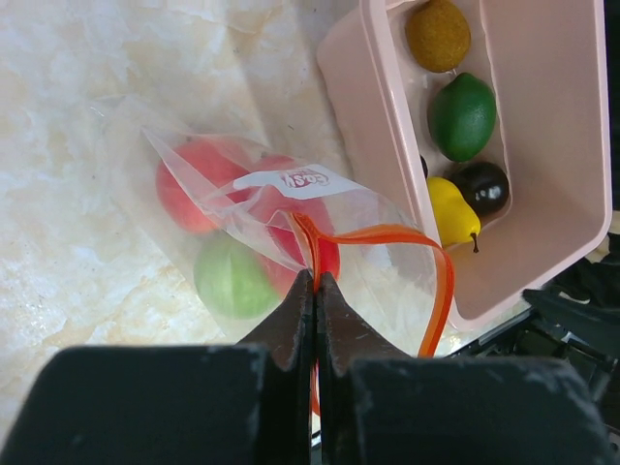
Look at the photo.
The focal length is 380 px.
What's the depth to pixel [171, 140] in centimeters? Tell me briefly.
Pixel [171, 140] appears at a camera distance of 32.6cm.
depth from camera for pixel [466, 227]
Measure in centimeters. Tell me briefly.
The camera is separated from pixel [466, 227] by 37.8cm.
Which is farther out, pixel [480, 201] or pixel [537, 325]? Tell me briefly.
Between pixel [480, 201] and pixel [537, 325], the greater distance from the camera belongs to pixel [537, 325].
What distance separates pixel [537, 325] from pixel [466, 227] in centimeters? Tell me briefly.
The distance separating pixel [537, 325] and pixel [466, 227] is roughly 31.0cm.
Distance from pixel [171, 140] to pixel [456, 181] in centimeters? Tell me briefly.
Between pixel [456, 181] and pixel [171, 140], the distance is 30.7cm.
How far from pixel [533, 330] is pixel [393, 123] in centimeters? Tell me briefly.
distance from pixel [393, 123] to pixel [533, 330] is roughly 47.4cm
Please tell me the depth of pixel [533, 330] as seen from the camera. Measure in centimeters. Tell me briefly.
The depth of pixel [533, 330] is 56.8cm.
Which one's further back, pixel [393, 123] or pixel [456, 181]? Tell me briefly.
As for pixel [393, 123] and pixel [456, 181], the farther away is pixel [456, 181].
